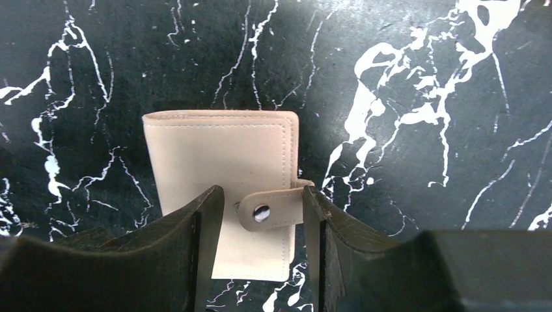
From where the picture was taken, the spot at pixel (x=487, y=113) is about 6 in away.
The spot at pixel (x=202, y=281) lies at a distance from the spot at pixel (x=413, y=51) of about 5 in.
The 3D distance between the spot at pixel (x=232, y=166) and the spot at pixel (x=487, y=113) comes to 5 in.
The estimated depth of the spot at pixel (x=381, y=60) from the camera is 5 in.
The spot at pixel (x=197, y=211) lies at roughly 4 in from the camera.
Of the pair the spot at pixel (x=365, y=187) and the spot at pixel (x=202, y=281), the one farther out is the spot at pixel (x=365, y=187).
